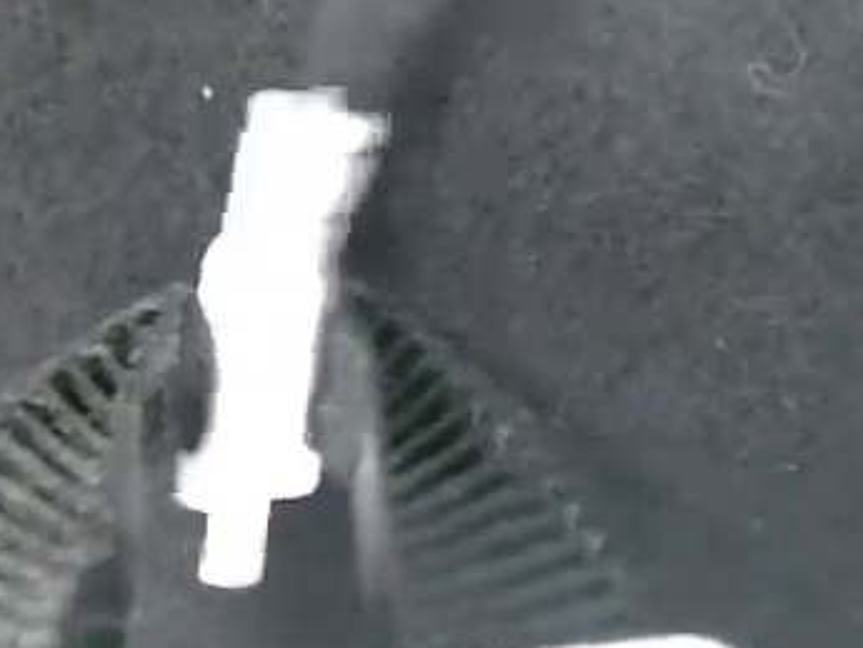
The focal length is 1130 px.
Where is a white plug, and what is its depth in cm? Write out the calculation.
Pixel: (286, 208)
Endpoints: (219, 587), (314, 88)
Size in pixels = √((314 − 219)² + (587 − 88)²) = 508 px
Real size ≈ 5.3 cm
Distance from the camera = focal length × real size / size in pixels = 1130 × 5.3 / 508 = 11.8 cm
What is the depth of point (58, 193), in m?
0.130
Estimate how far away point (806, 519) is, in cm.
12.2
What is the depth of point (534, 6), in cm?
11.5
